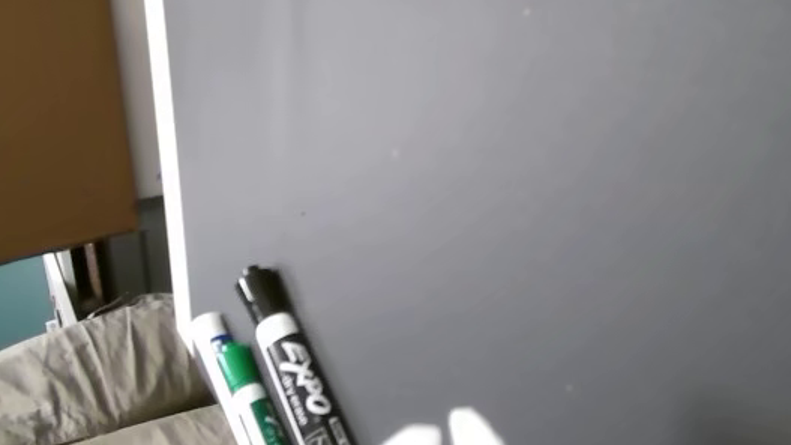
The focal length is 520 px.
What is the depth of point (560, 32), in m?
0.093
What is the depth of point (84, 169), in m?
0.529
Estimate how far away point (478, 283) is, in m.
0.124
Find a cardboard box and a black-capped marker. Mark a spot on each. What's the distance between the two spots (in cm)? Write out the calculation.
Cardboard box: at (32, 158), depth ≈ 49.1 cm
Black-capped marker: at (312, 415), depth ≈ 19.7 cm
Gap in the image plane ≈ 33.5 cm
Depth gap = 49.1 − 19.7 = 29.4 cm
Straight-line distance = √(gap in the image plane² + depth gap²) = √(33.5² + 29.4²) = 44.6 cm
